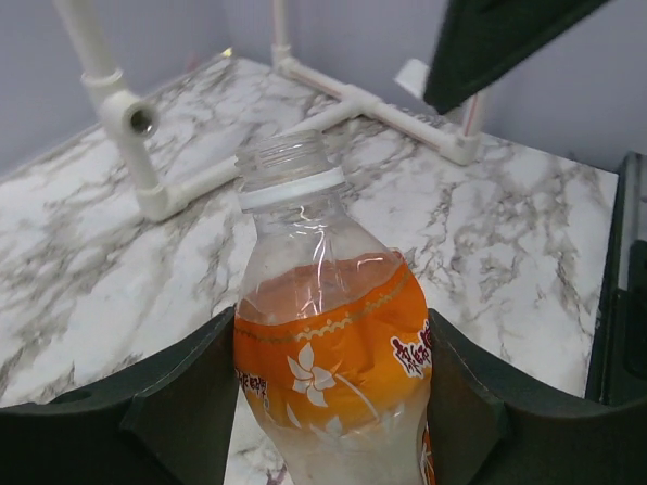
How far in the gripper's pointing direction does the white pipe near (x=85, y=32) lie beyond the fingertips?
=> 27.8 cm
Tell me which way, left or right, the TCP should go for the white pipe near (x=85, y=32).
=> Left
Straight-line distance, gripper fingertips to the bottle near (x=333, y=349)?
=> 4.9 cm
